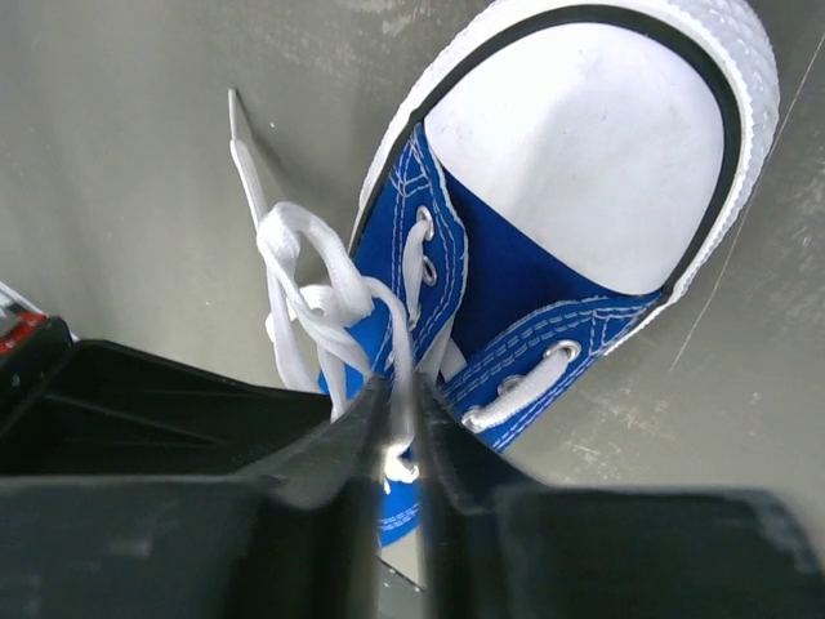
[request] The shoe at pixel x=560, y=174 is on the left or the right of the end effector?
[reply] right
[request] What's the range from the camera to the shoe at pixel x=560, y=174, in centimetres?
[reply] 10.9 centimeters
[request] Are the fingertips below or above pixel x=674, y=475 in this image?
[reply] above
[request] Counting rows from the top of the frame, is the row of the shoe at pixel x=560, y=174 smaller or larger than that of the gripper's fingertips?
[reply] smaller
